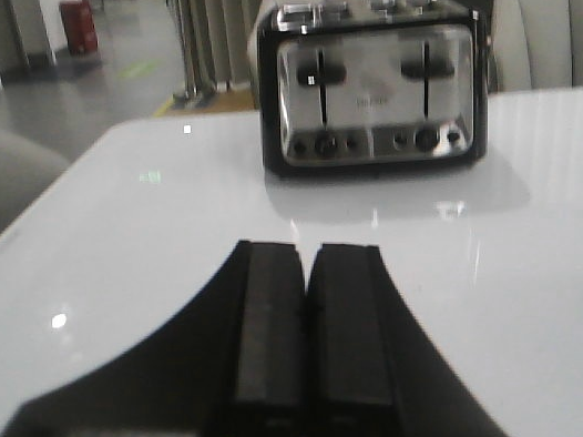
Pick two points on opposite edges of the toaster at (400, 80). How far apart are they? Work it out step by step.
True size ≈ 25.9 cm
Edges: (255, 91), (484, 75)
Size in the image = √((484 - 255)² + (91 - 75)²) = 230 px
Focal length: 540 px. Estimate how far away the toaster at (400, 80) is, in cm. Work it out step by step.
Depth = focal length · true size / size in the image = 540 · 25.9 / 230 = 60.8 cm
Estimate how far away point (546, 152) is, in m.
0.682
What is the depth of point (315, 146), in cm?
62.7
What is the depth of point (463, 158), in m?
0.633
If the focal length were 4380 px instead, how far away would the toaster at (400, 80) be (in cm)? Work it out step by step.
Depth = focal length · true size / size in the image = 4380 · 25.9 / 230 = 493.2 cm
